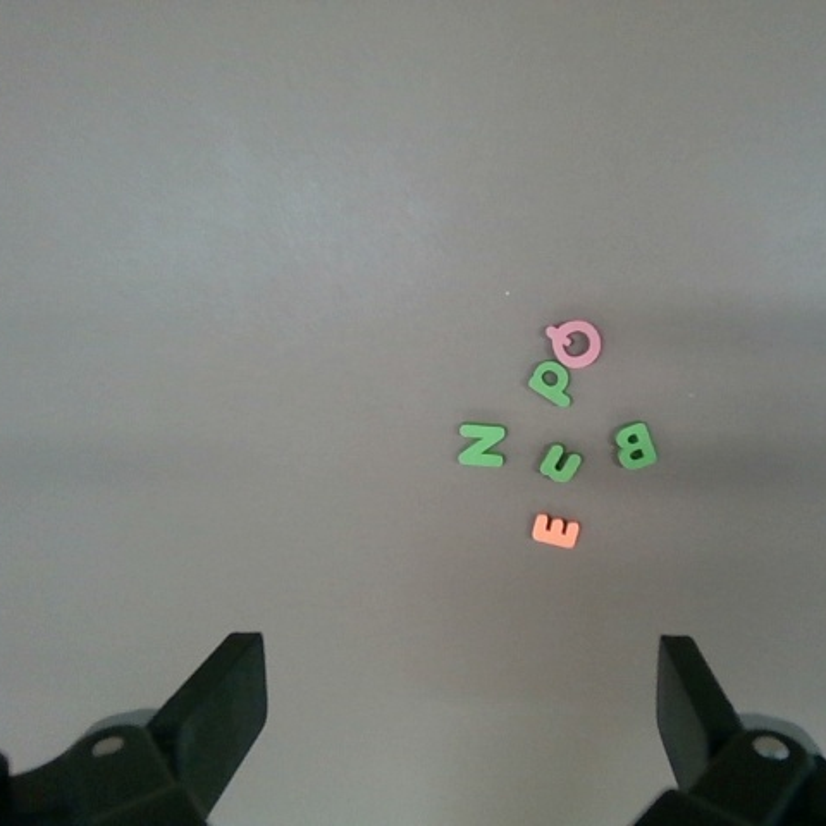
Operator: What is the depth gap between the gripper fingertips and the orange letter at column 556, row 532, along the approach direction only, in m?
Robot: 0.321 m
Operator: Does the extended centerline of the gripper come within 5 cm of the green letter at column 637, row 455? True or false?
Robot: false
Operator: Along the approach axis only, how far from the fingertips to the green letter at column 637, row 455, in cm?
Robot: 31.6 cm
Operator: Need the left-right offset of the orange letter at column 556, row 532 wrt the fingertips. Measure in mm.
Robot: right: 49 mm
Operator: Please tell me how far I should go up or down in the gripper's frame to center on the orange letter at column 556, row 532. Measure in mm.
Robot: down: 48 mm
